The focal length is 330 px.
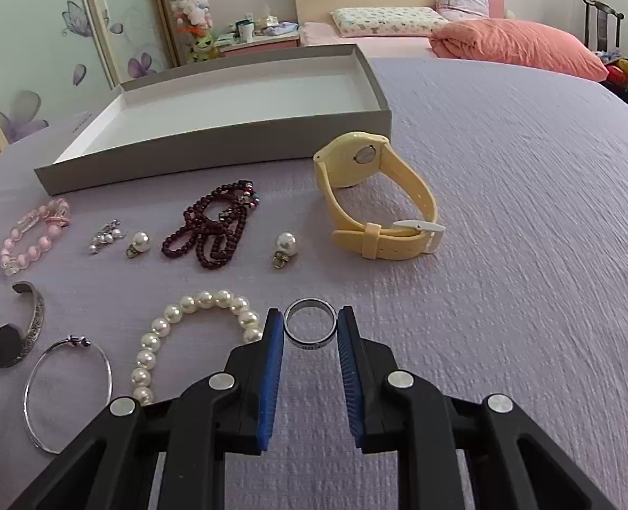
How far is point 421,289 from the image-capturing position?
15.5cm

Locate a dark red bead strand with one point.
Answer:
(204, 231)

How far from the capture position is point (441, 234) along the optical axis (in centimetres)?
15.4

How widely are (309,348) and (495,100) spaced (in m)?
0.326

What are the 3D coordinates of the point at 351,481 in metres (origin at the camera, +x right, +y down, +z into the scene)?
(0.014, 0.086, 0.102)

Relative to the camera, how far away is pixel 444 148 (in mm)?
231

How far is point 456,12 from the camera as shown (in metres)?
1.524

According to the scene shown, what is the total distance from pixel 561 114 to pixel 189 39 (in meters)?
2.143

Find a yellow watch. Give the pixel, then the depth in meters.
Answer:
(365, 241), 0.158 meters

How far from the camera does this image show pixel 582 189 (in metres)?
0.190

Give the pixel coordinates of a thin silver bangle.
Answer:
(40,445)

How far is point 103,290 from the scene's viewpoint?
0.559 ft

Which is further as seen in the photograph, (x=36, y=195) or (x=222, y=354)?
(x=36, y=195)

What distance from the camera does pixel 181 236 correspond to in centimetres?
19.3

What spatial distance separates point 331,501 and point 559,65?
1.446 metres

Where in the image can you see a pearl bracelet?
(204, 300)

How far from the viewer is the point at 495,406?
62mm

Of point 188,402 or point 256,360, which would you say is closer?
point 188,402

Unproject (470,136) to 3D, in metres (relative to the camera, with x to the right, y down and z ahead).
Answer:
(0.132, -0.098, 0.241)

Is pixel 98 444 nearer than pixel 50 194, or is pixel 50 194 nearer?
pixel 98 444

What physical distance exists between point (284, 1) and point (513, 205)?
2.209 metres

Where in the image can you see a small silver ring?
(308, 344)
